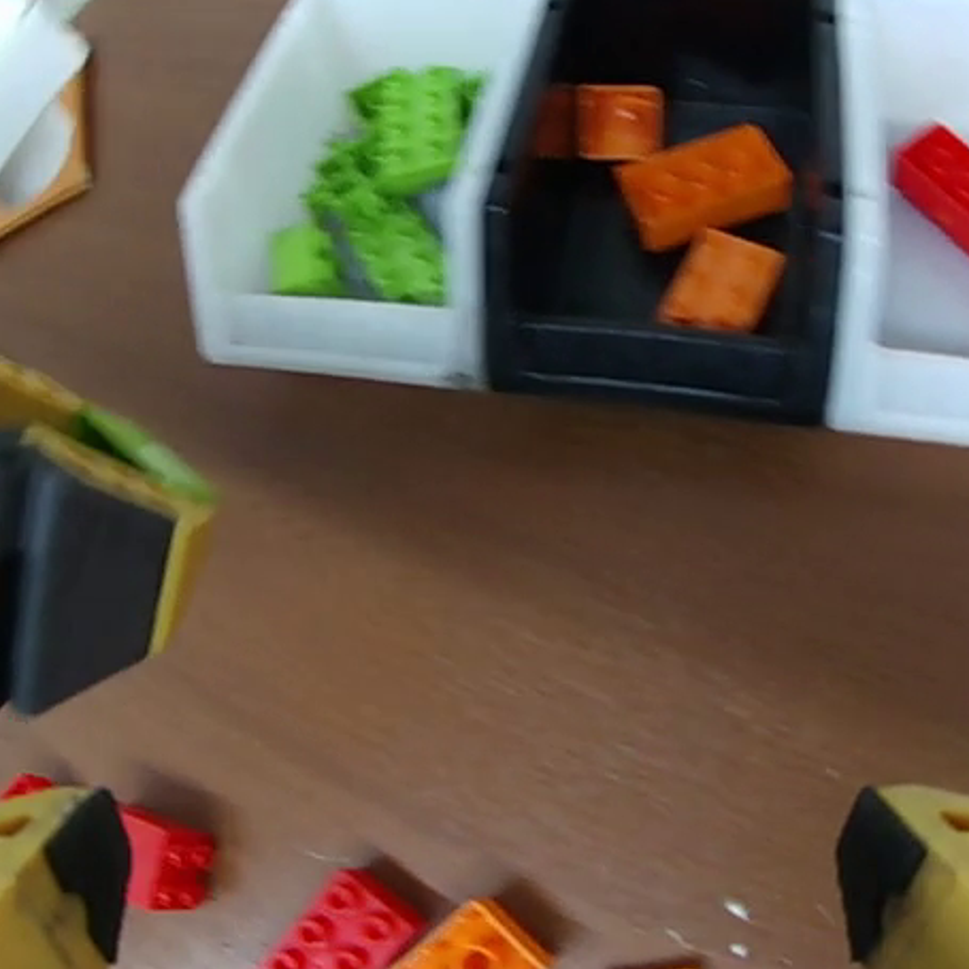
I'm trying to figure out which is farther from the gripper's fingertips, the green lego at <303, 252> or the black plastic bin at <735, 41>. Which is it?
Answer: The black plastic bin.
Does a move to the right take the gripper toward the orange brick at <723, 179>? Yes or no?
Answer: Yes.
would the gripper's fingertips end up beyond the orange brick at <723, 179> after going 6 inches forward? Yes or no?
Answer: No.
